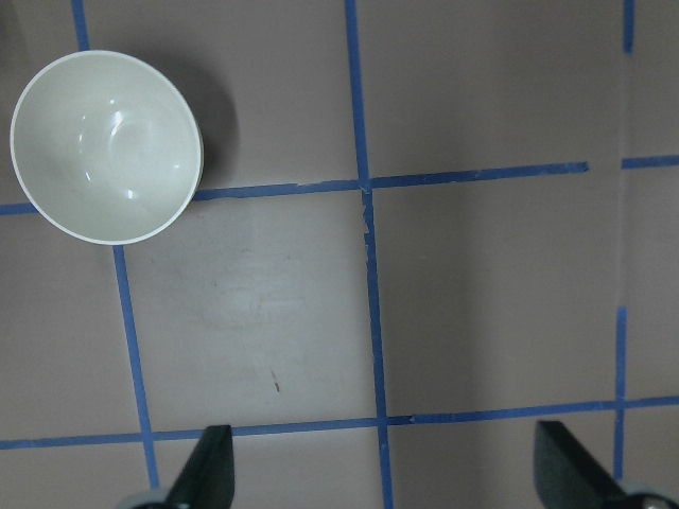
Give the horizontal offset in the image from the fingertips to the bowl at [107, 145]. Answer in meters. left: 0.228
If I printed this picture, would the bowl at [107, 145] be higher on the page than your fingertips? yes
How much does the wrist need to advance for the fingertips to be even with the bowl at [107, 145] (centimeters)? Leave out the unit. 30.0
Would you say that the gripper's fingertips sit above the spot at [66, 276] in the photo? no
